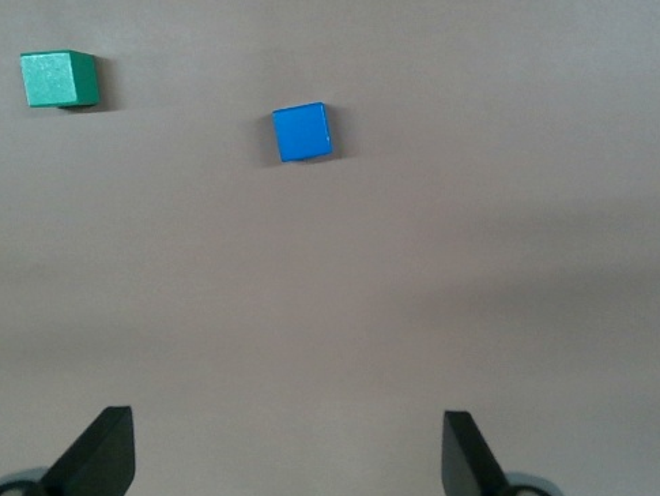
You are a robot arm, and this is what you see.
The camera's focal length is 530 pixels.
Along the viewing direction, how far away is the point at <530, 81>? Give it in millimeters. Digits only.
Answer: 536
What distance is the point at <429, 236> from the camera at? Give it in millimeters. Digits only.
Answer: 577
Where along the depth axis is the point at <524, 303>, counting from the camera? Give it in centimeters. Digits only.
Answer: 59.7
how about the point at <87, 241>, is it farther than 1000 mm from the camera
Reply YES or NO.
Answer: NO
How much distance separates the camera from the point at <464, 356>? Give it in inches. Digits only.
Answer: 24.2
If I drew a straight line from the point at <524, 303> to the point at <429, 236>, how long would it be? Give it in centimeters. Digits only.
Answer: 13.6
